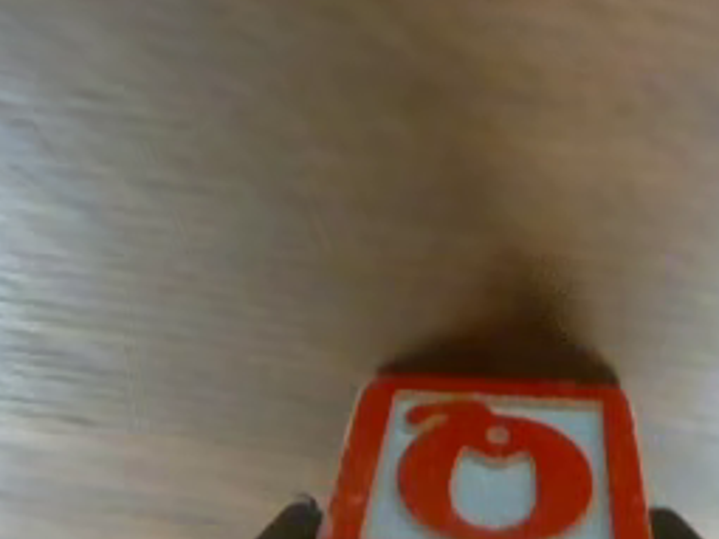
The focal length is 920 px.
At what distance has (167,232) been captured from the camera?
0.325 feet

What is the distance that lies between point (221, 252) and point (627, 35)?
47mm

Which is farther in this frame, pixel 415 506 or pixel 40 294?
pixel 40 294

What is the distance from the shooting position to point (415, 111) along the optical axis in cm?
8.8

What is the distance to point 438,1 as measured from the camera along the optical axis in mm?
83

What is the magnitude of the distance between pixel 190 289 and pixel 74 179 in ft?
0.054

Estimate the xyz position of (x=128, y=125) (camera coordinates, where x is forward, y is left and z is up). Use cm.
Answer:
(9.4, 2.3, 1.4)

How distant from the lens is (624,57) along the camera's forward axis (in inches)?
3.24

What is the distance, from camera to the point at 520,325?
98 millimetres

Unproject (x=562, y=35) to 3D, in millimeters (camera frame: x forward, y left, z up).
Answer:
(82, -19, 22)

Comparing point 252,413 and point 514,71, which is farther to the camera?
point 252,413

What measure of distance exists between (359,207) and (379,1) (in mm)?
21

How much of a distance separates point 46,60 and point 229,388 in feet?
0.133

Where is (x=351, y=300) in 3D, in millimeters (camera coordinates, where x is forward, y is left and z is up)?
(100, 1, -3)

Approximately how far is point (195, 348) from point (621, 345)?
0.155 feet

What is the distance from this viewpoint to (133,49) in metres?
0.089

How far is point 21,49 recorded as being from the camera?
91mm

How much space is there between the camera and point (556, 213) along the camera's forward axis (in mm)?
91

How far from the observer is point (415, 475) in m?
0.087

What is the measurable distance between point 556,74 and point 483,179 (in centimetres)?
1.3

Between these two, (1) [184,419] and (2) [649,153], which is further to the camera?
(1) [184,419]
